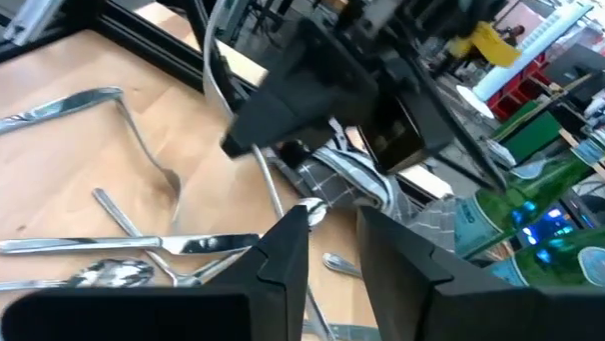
Is the spot at (558, 79) farther from the camera than the spot at (39, 226)? (yes/no) -> yes
Please determine how far apart the spot at (39, 226) and the spot at (483, 239) are. No need to be exact. Spell it out. -> fifty-three centimetres
What's the distance from my viewpoint to the spot at (483, 239)? No need to be exact. Spell it out. -> forty-seven centimetres
How far away from the viewer does the spot at (164, 76) sit? No need to be exact. Spell it out. -> forty-seven centimetres
Does the spot at (496, 210) or the spot at (175, 152) sit farther from the camera? -> the spot at (496, 210)
What's the camera's distance to the spot at (602, 63)? No need to be exact. Spell it out. -> three hundred one centimetres
